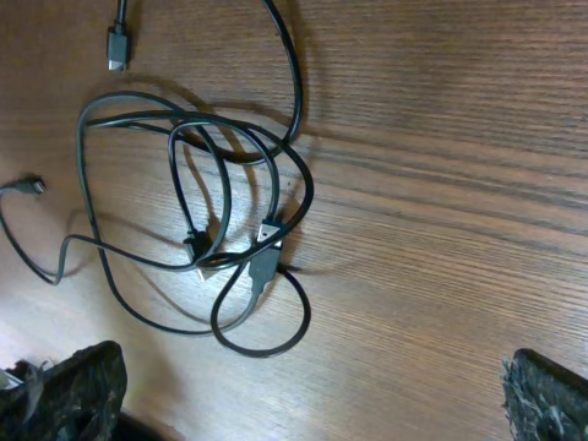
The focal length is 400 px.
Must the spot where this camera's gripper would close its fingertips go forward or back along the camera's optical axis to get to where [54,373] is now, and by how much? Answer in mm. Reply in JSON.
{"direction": "back", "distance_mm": 18}

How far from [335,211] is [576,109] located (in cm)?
10.2

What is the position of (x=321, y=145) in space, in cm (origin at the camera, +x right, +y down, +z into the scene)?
(1.2, -3.3, 17.5)

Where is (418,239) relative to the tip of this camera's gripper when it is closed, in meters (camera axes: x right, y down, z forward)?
(0.048, -0.026, 0.075)

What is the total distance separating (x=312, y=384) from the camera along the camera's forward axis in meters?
0.254

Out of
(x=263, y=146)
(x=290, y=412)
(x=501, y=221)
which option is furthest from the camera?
(x=290, y=412)

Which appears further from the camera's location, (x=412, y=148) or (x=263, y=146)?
(x=263, y=146)

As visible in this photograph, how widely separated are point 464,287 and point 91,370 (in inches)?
5.64

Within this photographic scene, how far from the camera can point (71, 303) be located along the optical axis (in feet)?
1.289

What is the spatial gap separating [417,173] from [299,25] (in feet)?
0.246

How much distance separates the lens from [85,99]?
9.70 inches

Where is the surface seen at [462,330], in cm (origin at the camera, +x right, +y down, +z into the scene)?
(7.8, 5.1, 17.8)

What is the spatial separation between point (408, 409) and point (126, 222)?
0.712 ft

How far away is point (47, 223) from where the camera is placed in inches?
13.57

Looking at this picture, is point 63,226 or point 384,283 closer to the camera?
point 384,283

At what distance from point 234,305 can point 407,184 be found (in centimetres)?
14.8

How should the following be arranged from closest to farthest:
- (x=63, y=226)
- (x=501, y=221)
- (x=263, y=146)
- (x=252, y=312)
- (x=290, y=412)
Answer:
1. (x=501, y=221)
2. (x=263, y=146)
3. (x=252, y=312)
4. (x=290, y=412)
5. (x=63, y=226)

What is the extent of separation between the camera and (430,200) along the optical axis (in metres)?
0.159

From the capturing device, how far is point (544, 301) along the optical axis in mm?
152

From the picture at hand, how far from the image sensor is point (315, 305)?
0.222 m

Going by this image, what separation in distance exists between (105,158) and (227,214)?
10.6 cm

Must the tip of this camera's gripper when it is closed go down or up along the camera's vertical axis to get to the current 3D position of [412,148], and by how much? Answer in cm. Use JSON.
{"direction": "up", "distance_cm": 6.3}

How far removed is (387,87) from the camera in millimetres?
149

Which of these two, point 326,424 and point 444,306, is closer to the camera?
point 444,306

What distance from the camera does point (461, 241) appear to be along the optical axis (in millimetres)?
160

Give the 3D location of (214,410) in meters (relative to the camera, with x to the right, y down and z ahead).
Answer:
(-0.067, 0.162, 0.342)

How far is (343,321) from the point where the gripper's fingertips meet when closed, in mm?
124
